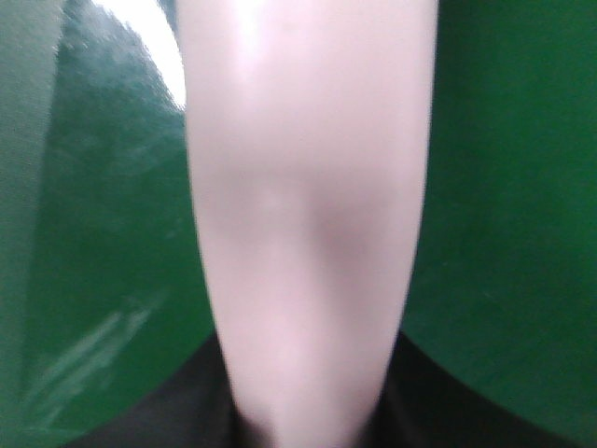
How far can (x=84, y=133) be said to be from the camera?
7.16 inches

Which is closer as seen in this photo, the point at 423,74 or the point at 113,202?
the point at 423,74

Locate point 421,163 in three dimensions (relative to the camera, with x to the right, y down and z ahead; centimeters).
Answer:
(2.2, -0.8, 8.3)

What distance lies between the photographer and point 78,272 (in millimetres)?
195

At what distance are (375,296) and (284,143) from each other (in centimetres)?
3.1

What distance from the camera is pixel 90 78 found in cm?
17.7

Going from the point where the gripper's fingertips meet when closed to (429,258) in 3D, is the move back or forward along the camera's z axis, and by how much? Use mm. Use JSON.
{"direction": "forward", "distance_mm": 74}

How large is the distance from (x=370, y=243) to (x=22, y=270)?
6.82 inches

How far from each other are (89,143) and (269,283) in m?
0.135

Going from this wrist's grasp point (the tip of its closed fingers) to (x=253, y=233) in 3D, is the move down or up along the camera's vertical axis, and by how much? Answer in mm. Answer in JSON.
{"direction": "up", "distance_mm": 26}

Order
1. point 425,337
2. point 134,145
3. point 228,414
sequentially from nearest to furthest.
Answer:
point 228,414, point 134,145, point 425,337

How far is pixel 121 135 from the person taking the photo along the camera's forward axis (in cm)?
18.2

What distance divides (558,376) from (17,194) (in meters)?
0.244

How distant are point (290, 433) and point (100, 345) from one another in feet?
0.529

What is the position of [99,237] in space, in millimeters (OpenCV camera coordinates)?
(-82, 12, 192)

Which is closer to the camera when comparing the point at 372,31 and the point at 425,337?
the point at 372,31

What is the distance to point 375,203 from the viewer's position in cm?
7.8

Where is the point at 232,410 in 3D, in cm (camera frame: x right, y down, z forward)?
(-1.0, 3.0, 6.9)

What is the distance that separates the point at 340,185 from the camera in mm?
75

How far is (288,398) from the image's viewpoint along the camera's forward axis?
7.3 centimetres

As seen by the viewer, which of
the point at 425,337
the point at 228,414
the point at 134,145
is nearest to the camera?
the point at 228,414

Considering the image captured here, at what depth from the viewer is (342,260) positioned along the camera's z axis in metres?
0.078

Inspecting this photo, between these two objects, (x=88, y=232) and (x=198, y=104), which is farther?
(x=88, y=232)

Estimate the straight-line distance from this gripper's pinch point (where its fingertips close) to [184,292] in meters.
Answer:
0.092

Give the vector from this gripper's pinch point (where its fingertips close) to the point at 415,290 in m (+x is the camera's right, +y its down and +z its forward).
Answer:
(0.050, 0.005, 0.078)

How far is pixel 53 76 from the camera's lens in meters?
0.177

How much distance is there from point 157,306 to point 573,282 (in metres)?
0.177
